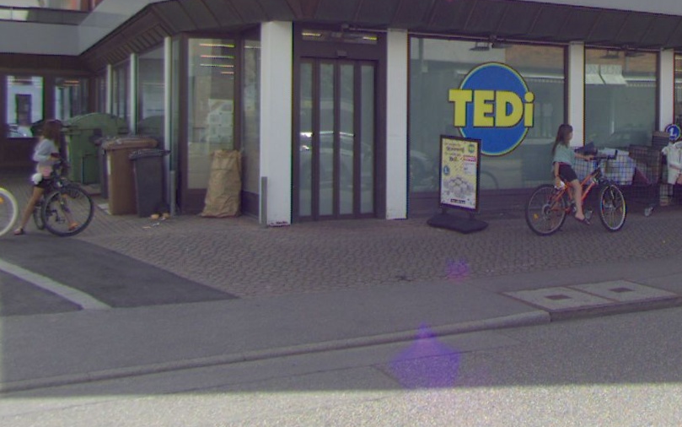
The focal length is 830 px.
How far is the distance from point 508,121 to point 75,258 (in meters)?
6.41

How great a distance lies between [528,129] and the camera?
482 inches

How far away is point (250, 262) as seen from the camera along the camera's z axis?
8653mm

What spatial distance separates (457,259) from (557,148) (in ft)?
8.36

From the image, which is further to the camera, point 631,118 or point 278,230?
point 631,118

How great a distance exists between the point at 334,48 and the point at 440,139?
6.00ft

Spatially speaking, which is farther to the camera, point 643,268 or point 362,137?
point 362,137

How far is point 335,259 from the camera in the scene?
8.88 meters

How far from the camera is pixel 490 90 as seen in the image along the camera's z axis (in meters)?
11.9

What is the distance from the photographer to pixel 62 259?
28.3 feet

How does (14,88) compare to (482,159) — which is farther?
(14,88)

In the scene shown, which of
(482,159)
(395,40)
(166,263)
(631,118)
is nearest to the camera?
(166,263)

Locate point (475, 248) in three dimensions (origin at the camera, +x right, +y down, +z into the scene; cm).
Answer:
(156, 39, 953)

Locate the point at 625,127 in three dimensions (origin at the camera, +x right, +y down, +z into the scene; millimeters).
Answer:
(4645, -1334, 13030)

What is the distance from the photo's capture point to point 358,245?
953 cm

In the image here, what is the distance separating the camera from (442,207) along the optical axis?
38.5 ft

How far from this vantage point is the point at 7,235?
9.98 meters

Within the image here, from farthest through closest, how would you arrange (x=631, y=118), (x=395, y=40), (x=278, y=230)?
(x=631, y=118) > (x=395, y=40) > (x=278, y=230)

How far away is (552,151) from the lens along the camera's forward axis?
10.6m

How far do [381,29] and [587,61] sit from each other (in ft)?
12.0

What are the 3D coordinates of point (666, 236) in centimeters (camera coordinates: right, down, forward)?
(412, 31, 1017)

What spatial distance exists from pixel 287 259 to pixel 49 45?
46.9 ft

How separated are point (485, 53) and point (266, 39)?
3306 mm
